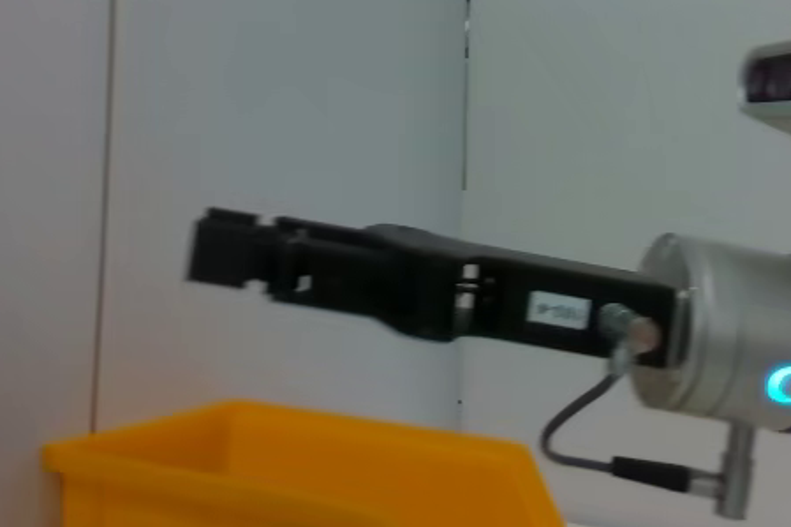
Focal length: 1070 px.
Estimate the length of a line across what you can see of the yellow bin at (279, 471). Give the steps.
Real span ≈ 22.5 cm
Edges: (46, 465), (534, 465)
Span in pixels = 534 - 46 = 488 px
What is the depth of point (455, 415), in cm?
87.0
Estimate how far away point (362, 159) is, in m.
0.75
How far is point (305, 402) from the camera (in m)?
0.68
